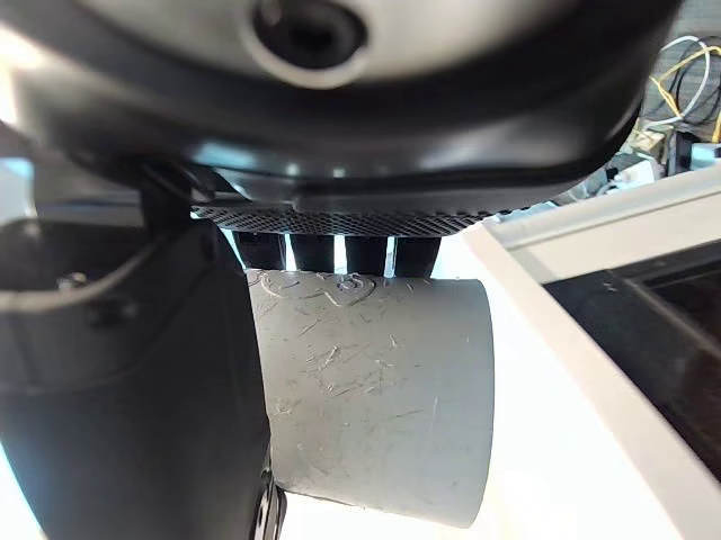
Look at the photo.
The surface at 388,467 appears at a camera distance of 90 mm.
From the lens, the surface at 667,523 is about 103 mm away.
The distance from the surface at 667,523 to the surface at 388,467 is 92 mm.
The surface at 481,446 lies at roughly 91 mm from the camera.
